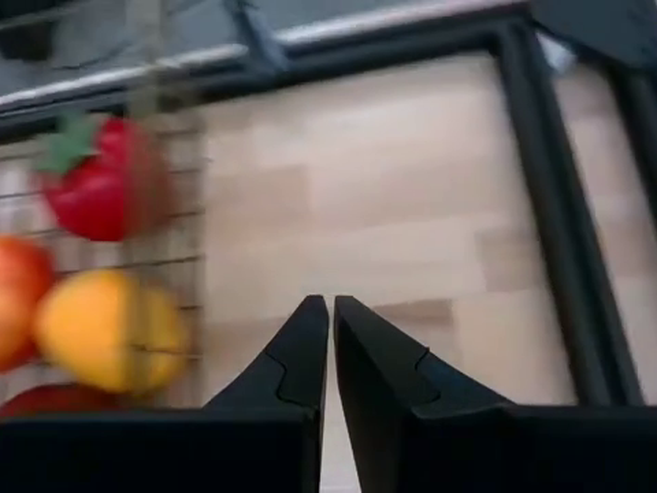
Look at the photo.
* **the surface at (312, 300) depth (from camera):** 10.4 centimeters
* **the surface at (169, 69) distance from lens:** 27.8 centimeters
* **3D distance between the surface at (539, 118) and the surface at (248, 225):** 16.7 centimeters
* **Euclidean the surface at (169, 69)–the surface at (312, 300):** 23.5 centimeters
